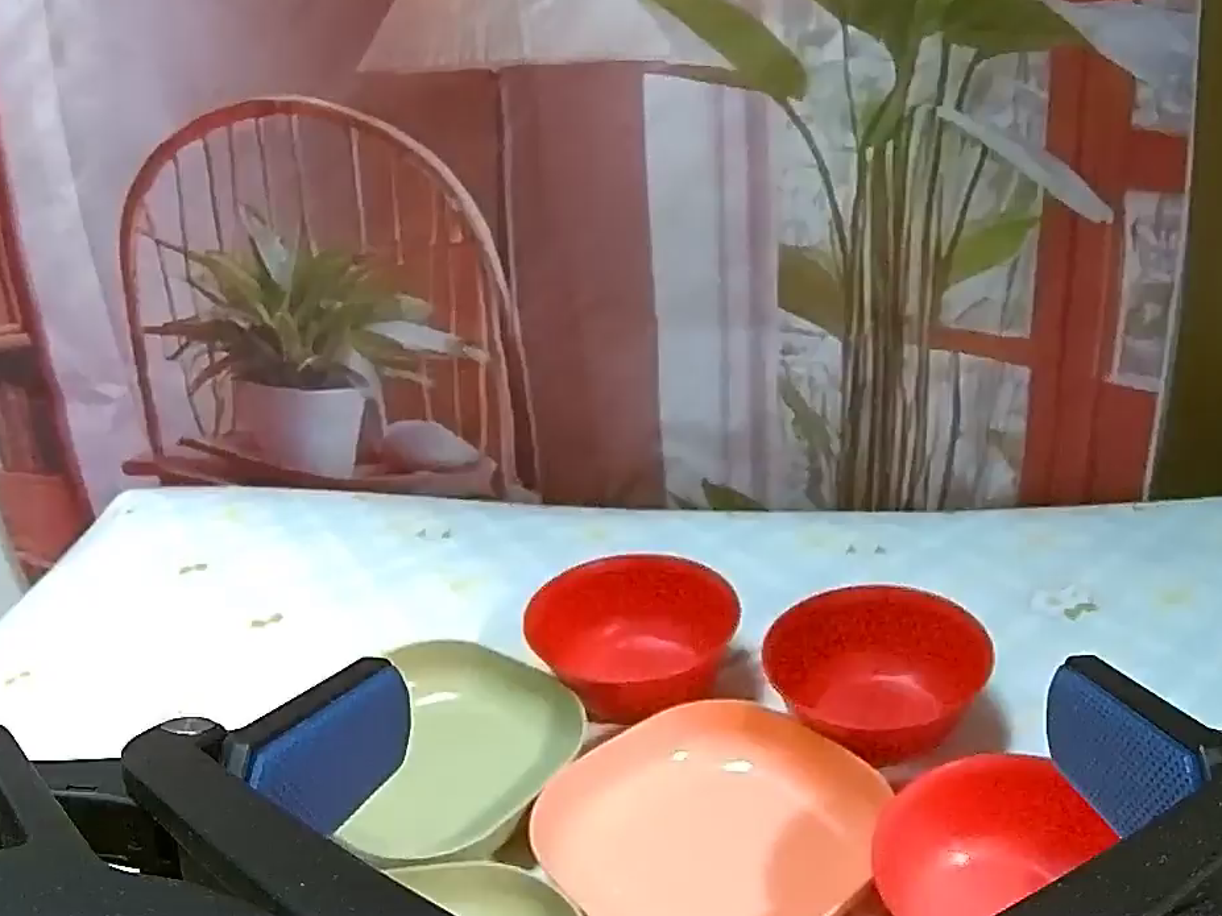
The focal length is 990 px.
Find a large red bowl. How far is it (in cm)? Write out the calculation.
Location: (638, 631)
Edges: (548, 663), (736, 598)
Size in the image = √((736 − 548)² + (663 − 598)²) = 199 px
Physical size ≈ 10.8 cm
Distance from the camera = focal length × physical size / size in the image = 990 × 10.8 / 199 = 53.7 cm
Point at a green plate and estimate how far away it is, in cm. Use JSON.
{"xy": [492, 728], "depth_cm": 50.0}
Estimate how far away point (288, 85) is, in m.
0.692
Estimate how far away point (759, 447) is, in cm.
77.3
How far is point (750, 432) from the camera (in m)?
0.768
